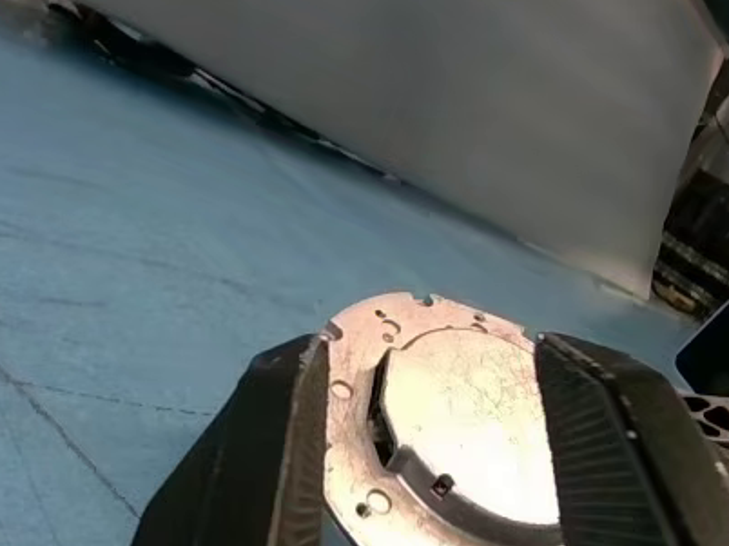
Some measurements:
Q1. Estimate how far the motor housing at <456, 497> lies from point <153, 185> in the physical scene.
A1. 23 cm.

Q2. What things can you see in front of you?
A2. Gripper fingers, round metal part, work surface, grey panel

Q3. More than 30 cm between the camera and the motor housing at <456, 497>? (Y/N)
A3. N.

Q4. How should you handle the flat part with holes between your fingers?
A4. Grip its edges firmly but gently

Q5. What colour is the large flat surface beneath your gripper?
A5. The surface is blue.

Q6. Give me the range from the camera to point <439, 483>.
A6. 17 cm.

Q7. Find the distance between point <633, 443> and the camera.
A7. 7 cm.

